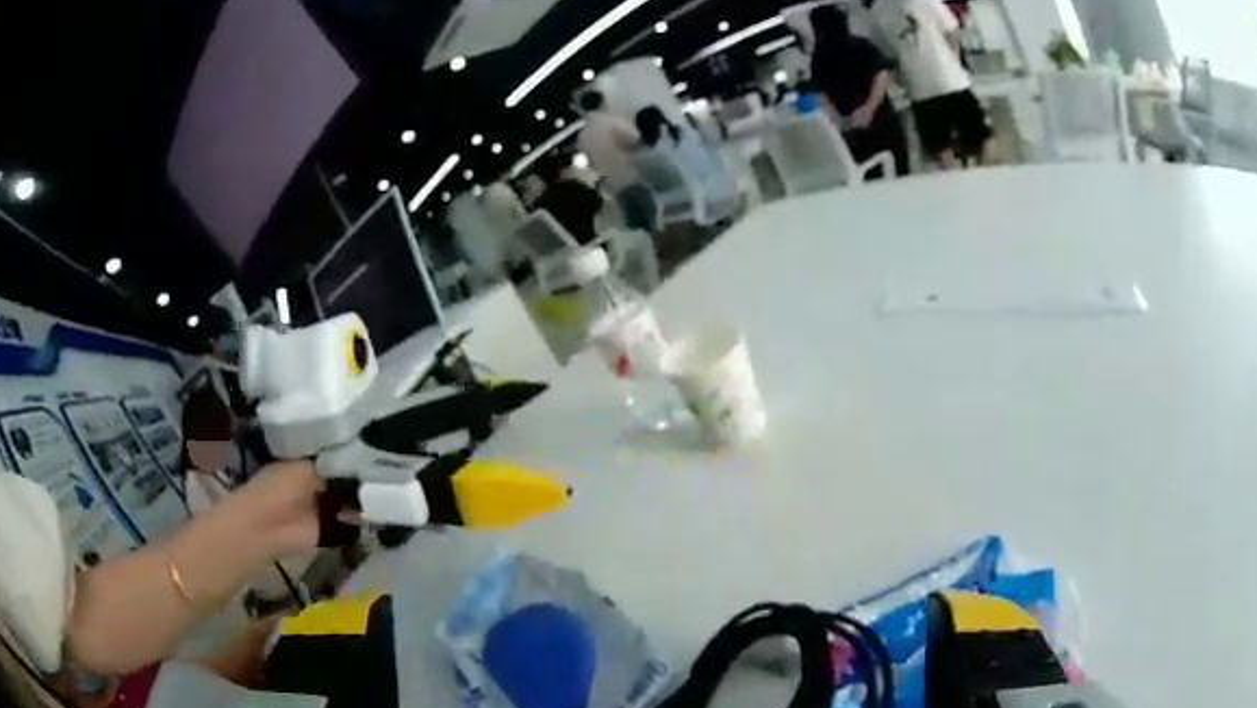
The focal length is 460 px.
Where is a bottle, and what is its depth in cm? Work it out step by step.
Pixel: (626, 331)
Edges: (600, 350), (657, 322)
Span in the image = sqrt((657 - 600)**2 + (350 - 322)**2) = 64 px
Actual span ~ 5.4 cm
Depth = focal length * actual span / span in the image = 460 * 5.4 / 64 = 38.8 cm
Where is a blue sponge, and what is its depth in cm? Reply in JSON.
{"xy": [539, 648], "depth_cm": 25.7}
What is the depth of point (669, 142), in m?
2.514
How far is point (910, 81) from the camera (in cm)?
163.8
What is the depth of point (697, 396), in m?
0.340
